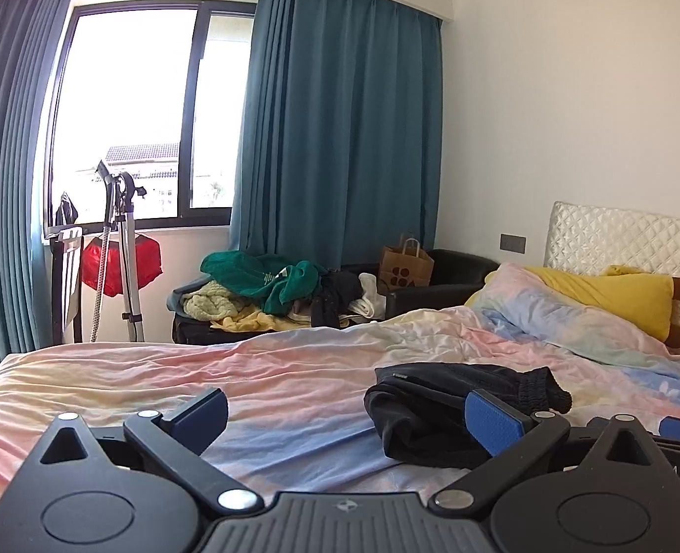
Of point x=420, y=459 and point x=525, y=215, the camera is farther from point x=525, y=215.
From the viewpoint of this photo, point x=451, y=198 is 231 cm away.
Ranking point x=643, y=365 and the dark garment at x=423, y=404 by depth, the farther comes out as point x=643, y=365.
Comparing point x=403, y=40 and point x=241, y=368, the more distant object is point x=403, y=40.
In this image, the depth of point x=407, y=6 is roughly 206 cm.
